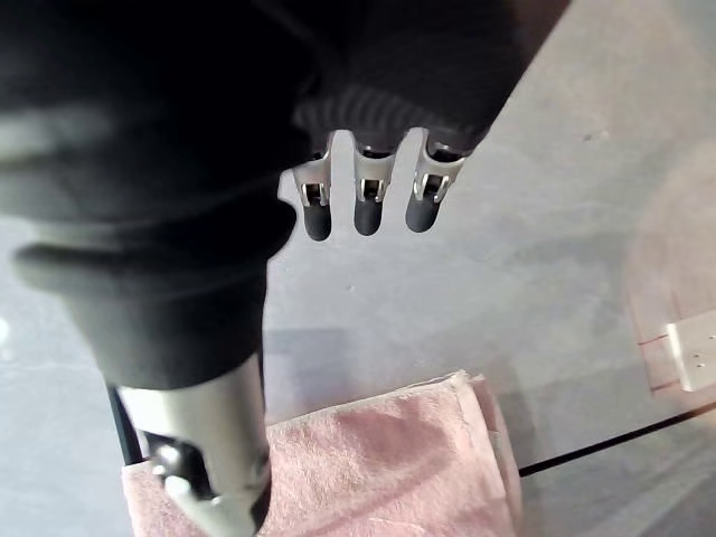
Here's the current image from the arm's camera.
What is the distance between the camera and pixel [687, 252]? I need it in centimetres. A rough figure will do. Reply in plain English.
Pixel [687, 252] sits about 43 centimetres away.
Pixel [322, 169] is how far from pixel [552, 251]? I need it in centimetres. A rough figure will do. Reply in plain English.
It's about 39 centimetres.
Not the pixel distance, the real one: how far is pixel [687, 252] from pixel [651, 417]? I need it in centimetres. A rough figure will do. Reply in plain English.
Best guess: 22 centimetres.
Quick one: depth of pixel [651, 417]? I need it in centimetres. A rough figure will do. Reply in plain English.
I'd say 41 centimetres.
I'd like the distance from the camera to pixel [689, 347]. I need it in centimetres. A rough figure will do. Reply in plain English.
Looks like 42 centimetres.
